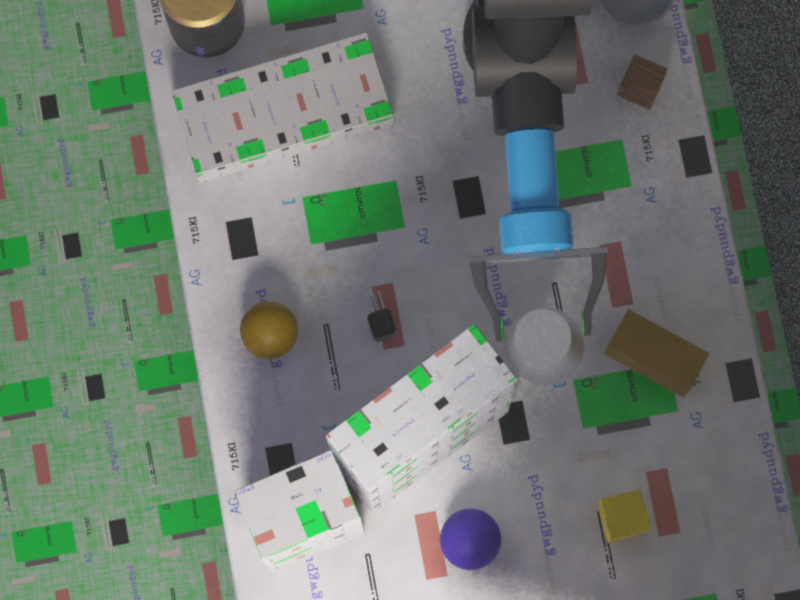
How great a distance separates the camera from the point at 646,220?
91.76 inches

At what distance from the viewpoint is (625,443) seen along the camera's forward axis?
2.293m

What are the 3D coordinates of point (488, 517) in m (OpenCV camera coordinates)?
(0.081, 0.198, 2.239)

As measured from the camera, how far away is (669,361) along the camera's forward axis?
2.256 meters

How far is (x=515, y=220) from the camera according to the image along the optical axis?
2068mm

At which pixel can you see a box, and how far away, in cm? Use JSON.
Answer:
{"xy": [299, 512], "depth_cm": 211.5}

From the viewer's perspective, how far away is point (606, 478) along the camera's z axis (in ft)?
7.503

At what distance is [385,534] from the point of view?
89.71 inches

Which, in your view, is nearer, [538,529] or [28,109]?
[538,529]

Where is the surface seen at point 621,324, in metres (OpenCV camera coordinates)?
(0.204, 0.023, 2.262)

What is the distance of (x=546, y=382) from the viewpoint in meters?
2.115

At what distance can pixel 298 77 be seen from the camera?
2319 mm

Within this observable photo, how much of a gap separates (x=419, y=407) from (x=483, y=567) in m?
0.228

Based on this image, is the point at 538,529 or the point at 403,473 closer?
the point at 403,473

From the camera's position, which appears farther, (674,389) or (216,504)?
(216,504)

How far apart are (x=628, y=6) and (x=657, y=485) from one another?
0.463 metres

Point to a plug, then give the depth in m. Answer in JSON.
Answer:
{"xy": [380, 321], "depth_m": 2.284}

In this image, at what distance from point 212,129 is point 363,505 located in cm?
38.1

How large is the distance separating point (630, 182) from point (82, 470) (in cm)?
92.3
